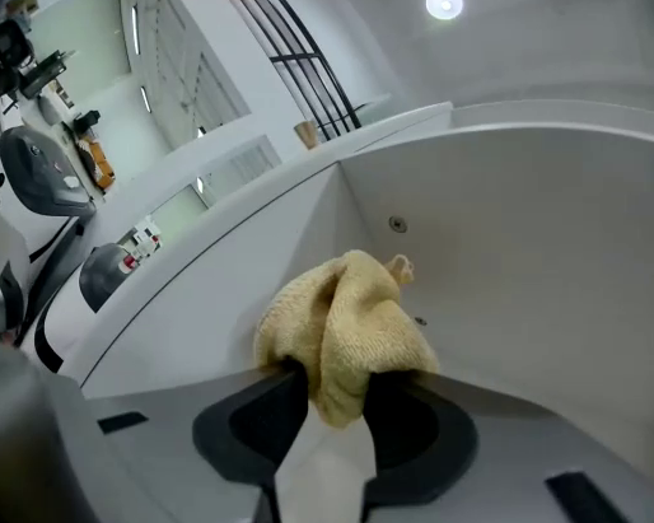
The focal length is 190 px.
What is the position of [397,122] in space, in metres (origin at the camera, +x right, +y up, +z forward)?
(0.069, 0.142, 0.164)

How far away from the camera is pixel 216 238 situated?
0.307 ft

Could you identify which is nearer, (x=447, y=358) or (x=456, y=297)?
(x=456, y=297)

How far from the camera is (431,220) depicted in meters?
0.11

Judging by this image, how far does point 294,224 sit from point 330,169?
0.155 ft

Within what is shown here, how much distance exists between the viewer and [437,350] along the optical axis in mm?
209

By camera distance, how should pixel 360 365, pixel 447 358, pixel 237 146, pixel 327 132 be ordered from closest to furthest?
pixel 360 365
pixel 447 358
pixel 237 146
pixel 327 132

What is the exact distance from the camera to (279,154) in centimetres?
154.6

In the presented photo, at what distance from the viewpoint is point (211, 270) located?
0.09 m

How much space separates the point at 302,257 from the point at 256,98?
1.96m

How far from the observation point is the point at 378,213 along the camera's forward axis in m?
0.14

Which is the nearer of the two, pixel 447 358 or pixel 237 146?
pixel 447 358

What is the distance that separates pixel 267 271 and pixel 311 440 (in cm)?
20.1

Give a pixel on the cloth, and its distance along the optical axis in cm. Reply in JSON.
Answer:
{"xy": [344, 331], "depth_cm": 7.3}

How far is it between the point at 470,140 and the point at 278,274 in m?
0.13

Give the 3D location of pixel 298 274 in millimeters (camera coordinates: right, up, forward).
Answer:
(-19, -8, 127)

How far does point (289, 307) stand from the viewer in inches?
3.66

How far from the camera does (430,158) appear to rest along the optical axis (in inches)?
3.39
